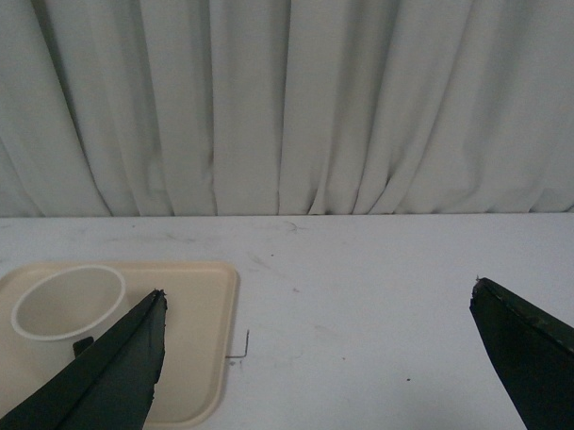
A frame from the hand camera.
Operator: Sideways and up-down adjustment to point the claw at the plate at pixel [196, 355]?
(A) right: 3.5 inches; up: 10.1 inches
(B) right: 3.5 inches; down: 10.1 inches
(C) left: 3.5 inches; down: 10.1 inches
(D) left: 3.5 inches; up: 10.1 inches
Robot: C
Operator: If we only count the gripper's forward direction, how far is the plate at pixel [196, 355] from the fingertips?
(A) 10.5 inches
(B) 7.2 inches
Robot: B
